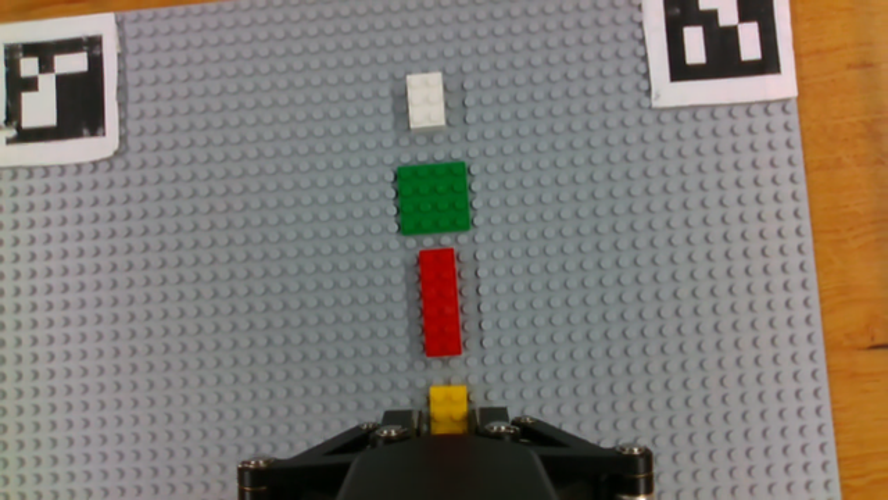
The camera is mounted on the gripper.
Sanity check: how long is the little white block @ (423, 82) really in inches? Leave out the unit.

1.0

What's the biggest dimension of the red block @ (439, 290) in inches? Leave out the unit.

1.8

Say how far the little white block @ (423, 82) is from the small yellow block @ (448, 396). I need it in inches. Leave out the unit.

5.5

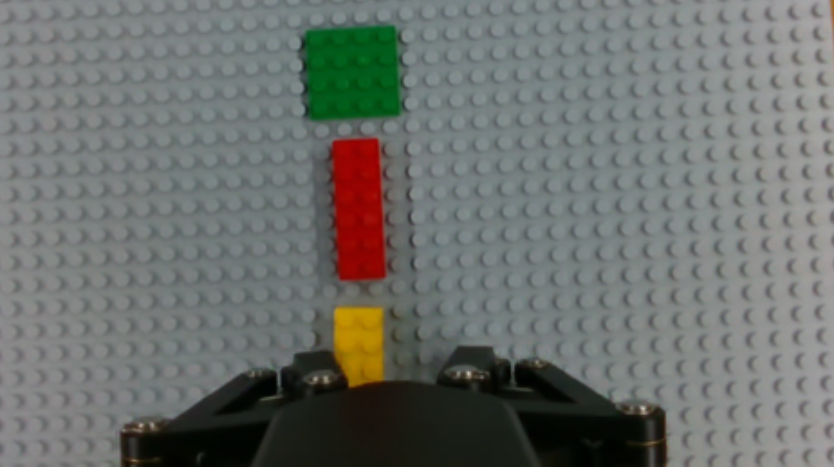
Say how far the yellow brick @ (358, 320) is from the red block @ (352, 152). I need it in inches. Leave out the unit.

2.2

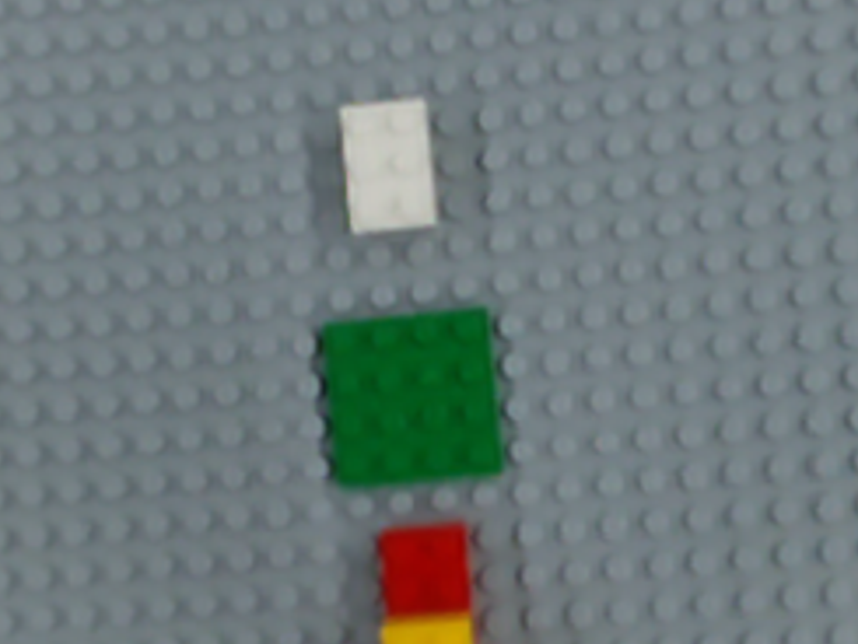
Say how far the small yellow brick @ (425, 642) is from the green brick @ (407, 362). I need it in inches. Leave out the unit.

2.1

